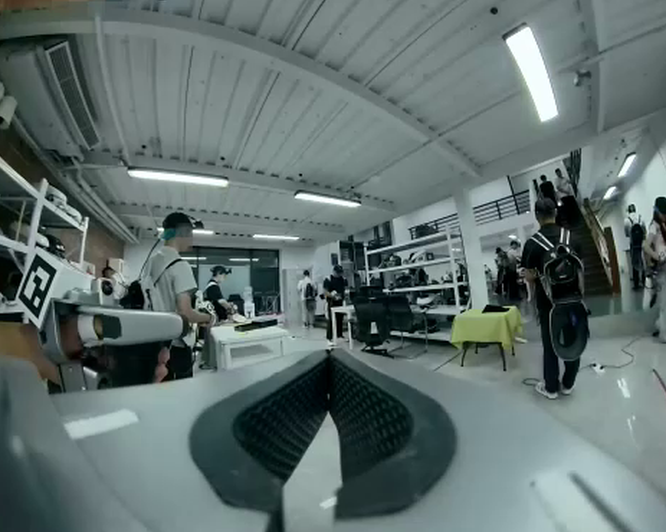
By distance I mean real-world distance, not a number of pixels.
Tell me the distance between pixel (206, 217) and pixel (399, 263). 4.62 meters.
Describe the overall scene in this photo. A wide-angle view shows a large, bright indoor workspace with a white ribbed ceiling and strip lights. Several people stand around, some wearing backpacks, among tables, chairs and shelves of equipment. Dark, textured gripper fingers fill the bottom of the view, and a staircase rises on the right.
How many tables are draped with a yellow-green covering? One
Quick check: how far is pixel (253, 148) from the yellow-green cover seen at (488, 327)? 3.85 meters.
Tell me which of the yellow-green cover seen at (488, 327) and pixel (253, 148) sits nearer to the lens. The yellow-green cover seen at (488, 327).
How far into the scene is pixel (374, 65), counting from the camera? 1.52 meters.
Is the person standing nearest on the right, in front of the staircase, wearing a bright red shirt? No, that person's shirt is dark.
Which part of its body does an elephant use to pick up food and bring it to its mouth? Its trunk
